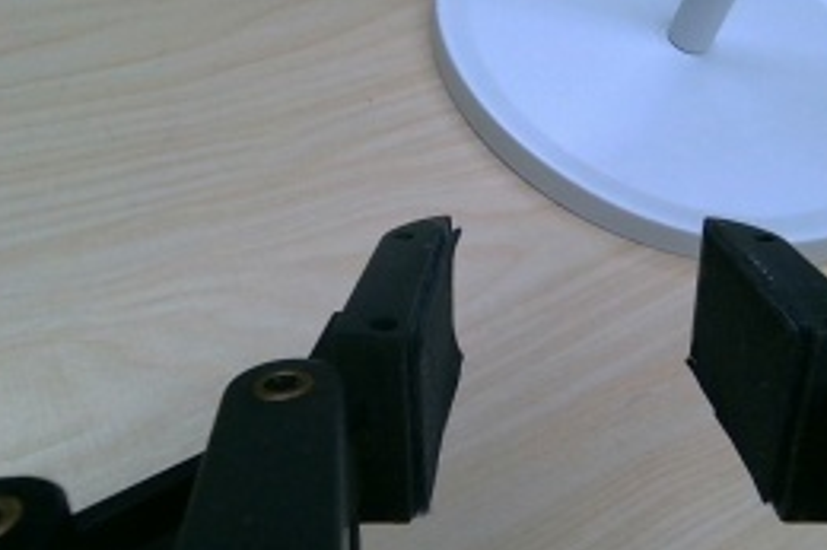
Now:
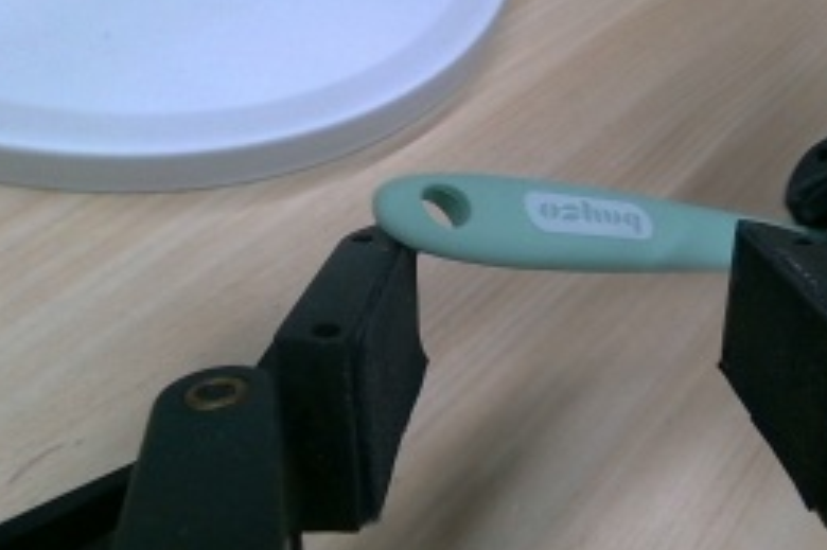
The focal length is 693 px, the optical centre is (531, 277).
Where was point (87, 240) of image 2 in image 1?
[659, 277]
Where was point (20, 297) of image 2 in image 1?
[627, 302]
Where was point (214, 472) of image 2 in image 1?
on the gripper
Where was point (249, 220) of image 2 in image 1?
hidden
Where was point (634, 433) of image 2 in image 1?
out of view
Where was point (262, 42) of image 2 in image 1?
[762, 177]
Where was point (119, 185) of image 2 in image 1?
[678, 249]
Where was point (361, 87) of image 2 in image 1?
[822, 219]
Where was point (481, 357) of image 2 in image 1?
out of view
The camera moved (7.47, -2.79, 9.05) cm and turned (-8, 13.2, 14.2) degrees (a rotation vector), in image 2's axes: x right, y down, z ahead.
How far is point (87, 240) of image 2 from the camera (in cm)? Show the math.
Same point in image 1: (659, 277)
Lens distortion: small
Corrected for the turn = (659, 277) rotated by (8, -13.2, -14.2) degrees = (484, 169)
Disparity in x = 484 − 87 = 397 px
Pixels from centre = 484 − 531 = -47 px
Depth = (focal length × move right − pixels from centre × move ahead) / disparity = (693 × 7.47 − (-47) × 9.05) / 397 = (5176.71 − (-425.35)) / 397 = 5602.06 / 397 = 14.1 cm
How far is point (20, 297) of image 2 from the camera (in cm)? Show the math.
Same point in image 1: (627, 302)
Lens distortion: small
Corrected for the turn = (627, 302) rotated by (8, -13.2, -14.2) degrees = (459, 201)
Disparity in x = 459 − 20 = 439 px
Pixels from centre = 459 − 531 = -72 px
Depth = (focal length × move right − pixels from centre × move ahead) / disparity = (693 × 7.47 − (-72) × 9.05) / 439 = (5176.71 − (-651.6)) / 439 = 5828.31 / 439 = 13.3 cm
